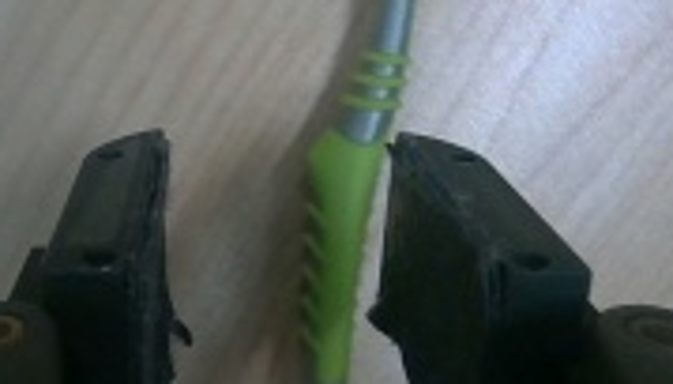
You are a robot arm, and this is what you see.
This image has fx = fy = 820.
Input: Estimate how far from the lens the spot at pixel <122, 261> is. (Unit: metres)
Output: 0.074 m or so.
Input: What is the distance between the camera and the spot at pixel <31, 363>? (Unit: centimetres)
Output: That's 6.6 cm.
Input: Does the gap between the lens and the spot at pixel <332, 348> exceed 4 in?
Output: yes
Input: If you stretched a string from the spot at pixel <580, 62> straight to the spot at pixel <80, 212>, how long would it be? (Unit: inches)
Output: I'd say 3.5 in.
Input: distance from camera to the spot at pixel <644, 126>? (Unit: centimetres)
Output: Around 14.3 cm.
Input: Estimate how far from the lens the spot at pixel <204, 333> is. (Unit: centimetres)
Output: It's roughly 13.3 cm from the lens.
